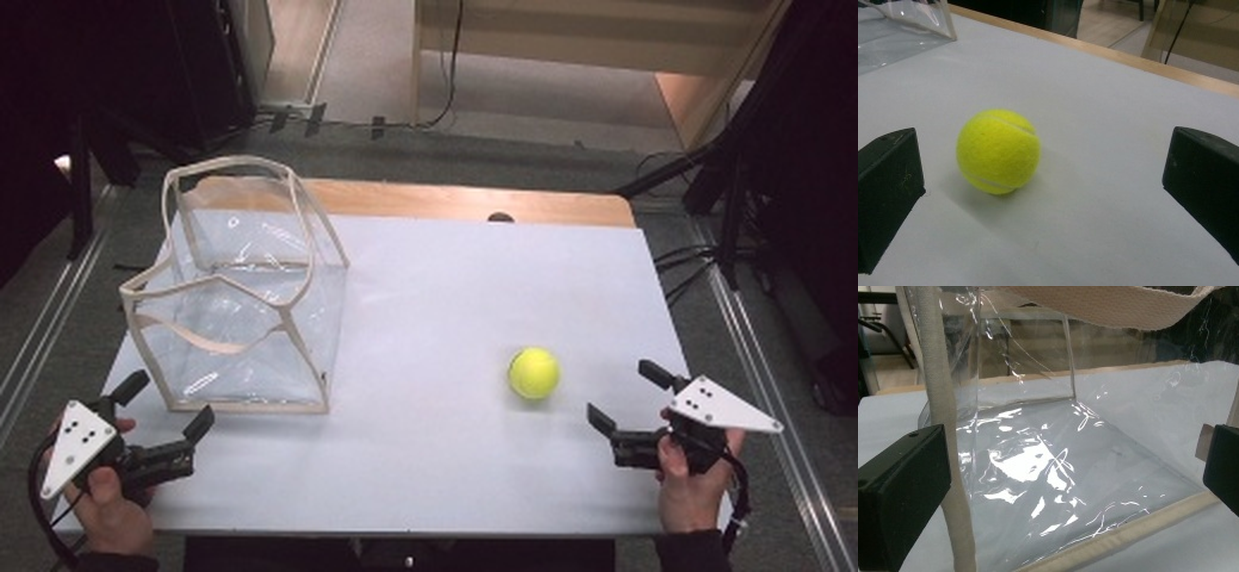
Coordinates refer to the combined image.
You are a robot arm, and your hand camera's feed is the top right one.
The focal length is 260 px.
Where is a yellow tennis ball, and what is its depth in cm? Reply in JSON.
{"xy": [1000, 150], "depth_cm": 17.3}
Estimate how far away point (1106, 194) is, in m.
0.216
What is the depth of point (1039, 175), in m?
0.230
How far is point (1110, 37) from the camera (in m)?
2.228
